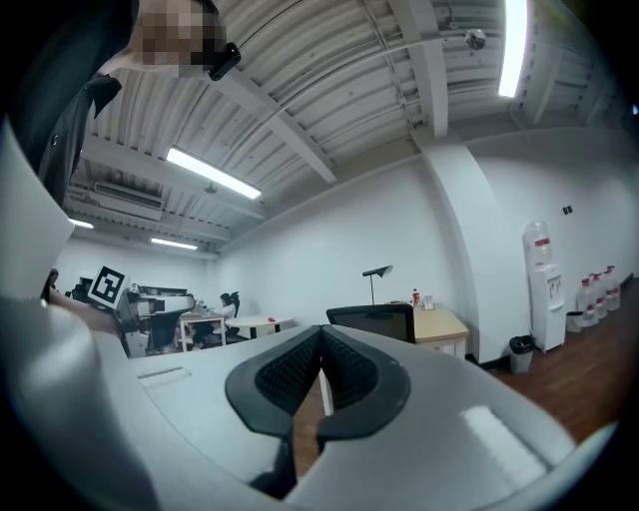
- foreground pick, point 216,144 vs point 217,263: point 216,144
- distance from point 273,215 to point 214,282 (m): 3.6
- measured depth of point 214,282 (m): 4.5
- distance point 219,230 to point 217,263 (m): 1.4
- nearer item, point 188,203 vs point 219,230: point 188,203
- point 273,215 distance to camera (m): 3.0
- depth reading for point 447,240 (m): 1.4
